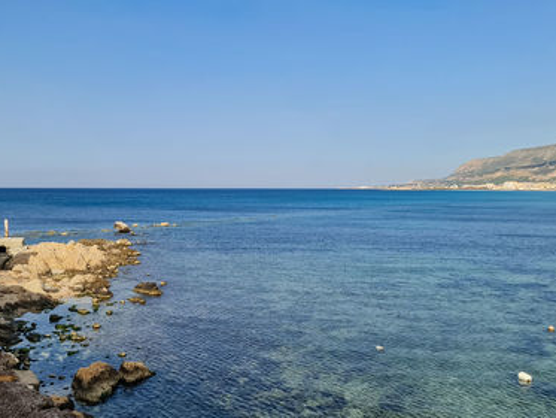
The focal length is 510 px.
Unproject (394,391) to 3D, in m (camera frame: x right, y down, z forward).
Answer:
(3.82, 6.08, 17.49)

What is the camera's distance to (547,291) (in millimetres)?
34176

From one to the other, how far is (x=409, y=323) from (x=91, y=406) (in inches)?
640

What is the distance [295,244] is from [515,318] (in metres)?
34.9

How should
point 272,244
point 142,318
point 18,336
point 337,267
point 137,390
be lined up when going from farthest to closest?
point 272,244 > point 337,267 > point 142,318 > point 18,336 > point 137,390

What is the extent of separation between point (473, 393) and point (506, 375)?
2.43 metres

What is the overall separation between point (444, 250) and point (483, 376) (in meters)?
37.1

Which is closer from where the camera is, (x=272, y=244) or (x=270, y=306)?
(x=270, y=306)

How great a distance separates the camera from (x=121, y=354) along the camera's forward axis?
19584mm

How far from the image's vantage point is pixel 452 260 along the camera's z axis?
47405mm

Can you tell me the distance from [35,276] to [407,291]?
2427 cm

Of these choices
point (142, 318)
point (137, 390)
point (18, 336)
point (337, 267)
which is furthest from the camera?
point (337, 267)

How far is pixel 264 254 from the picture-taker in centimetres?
5049

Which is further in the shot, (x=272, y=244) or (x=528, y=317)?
(x=272, y=244)

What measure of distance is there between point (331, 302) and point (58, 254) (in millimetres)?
21131

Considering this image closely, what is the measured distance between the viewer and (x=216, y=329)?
23890 millimetres

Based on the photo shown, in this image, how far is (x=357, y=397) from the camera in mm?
16889

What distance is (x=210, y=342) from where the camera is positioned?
71.6 feet

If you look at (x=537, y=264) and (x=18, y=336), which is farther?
(x=537, y=264)

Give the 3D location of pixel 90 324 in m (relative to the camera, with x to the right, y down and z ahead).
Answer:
(-8.95, 5.51, 23.59)

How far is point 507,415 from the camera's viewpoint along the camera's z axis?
16154mm

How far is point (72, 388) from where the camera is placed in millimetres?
16103

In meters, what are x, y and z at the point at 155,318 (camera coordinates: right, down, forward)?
(-6.18, 5.54, 25.30)
